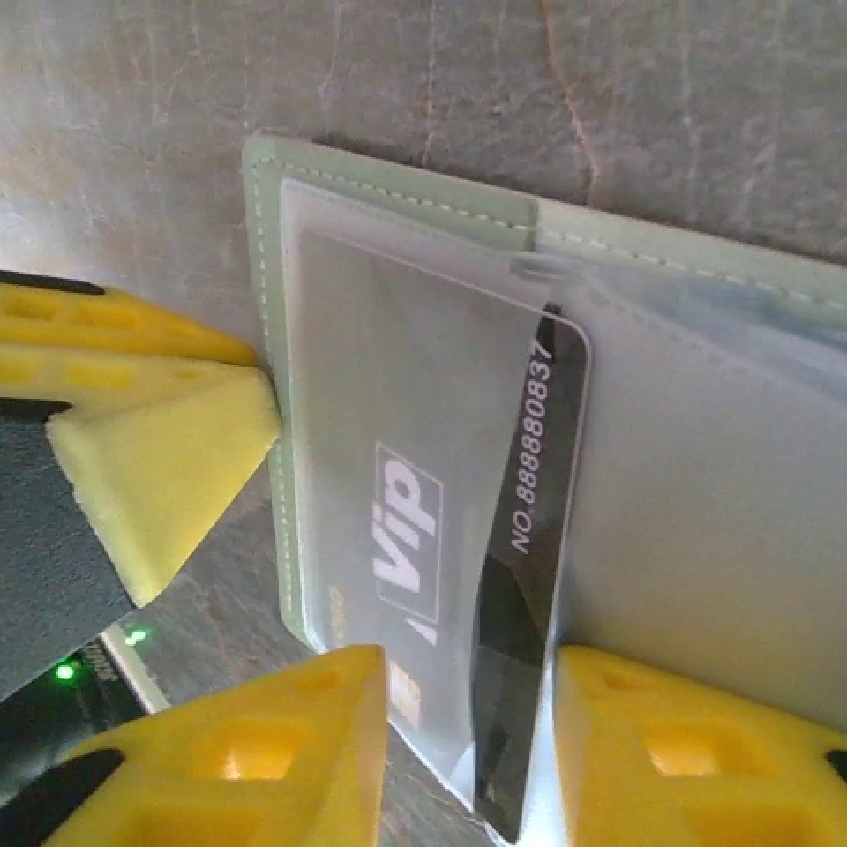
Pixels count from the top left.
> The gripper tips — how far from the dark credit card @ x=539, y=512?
My estimate: 2.4 cm.
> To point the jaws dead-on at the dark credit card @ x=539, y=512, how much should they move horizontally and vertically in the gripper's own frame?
It's 0.9 cm to the right and 2.0 cm up in the gripper's frame.
